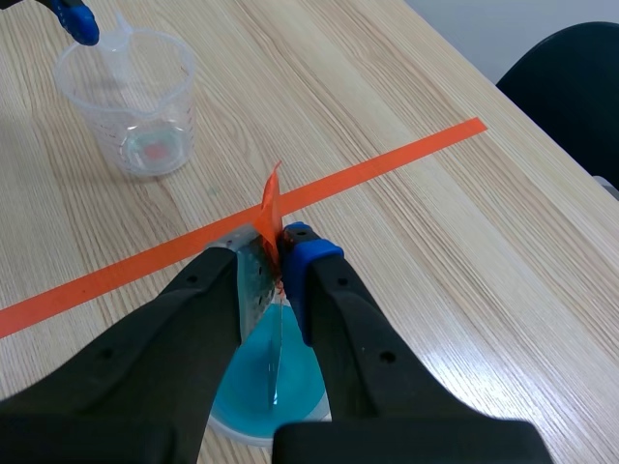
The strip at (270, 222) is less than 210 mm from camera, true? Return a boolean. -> True
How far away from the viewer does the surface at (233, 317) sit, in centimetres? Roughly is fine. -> Around 10 cm.
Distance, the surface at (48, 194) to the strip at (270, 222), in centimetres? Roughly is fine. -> That's roughly 28 cm.
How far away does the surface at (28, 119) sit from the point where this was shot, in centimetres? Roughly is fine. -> Around 34 cm.
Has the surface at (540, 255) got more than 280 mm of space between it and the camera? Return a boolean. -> True
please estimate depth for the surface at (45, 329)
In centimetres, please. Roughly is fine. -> I'd estimate 26 cm.
